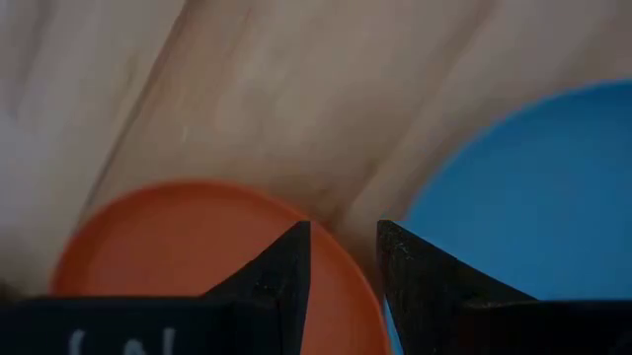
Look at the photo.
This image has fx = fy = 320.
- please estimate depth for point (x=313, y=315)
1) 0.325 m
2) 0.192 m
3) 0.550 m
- 2) 0.192 m
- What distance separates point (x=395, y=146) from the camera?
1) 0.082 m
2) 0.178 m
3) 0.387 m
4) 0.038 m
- 2) 0.178 m
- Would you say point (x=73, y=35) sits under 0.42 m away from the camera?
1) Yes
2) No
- 1) Yes
